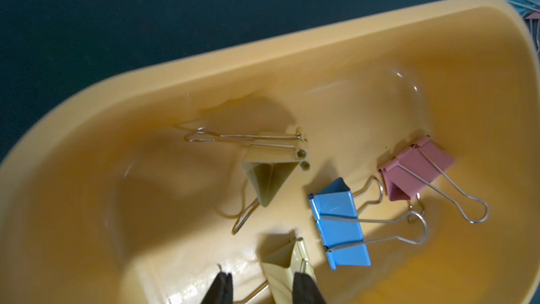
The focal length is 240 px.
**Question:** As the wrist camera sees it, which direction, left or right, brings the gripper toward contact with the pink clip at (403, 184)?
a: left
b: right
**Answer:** b: right

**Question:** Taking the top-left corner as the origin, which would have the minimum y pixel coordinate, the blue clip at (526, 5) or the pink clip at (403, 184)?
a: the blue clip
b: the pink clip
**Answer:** a: the blue clip

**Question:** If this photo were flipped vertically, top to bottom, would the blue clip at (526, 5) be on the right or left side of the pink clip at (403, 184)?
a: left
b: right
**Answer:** b: right

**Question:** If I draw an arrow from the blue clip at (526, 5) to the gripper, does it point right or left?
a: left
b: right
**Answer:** a: left

